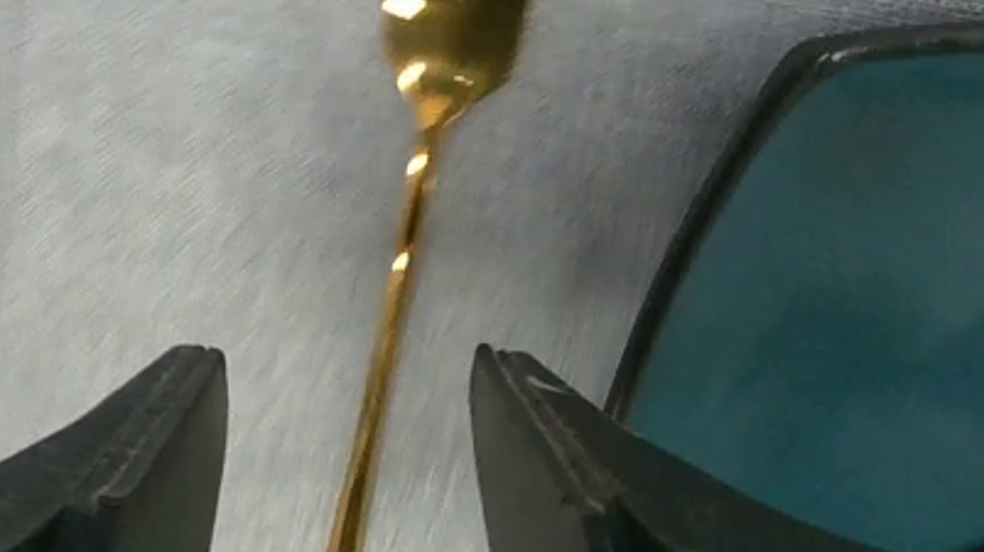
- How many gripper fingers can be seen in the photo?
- Two fingers
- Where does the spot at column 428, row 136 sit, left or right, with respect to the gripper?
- right
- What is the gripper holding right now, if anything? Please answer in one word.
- Nothing
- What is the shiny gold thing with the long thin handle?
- It looks like a piece of cutlery, though its far end is cut off, so I can't tell whether it's a spoon or a fork.
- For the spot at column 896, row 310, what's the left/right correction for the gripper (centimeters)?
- 9.1 cm to the right
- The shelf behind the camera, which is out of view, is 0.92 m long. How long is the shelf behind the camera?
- The shelf behind the camera is 0.92 m long.
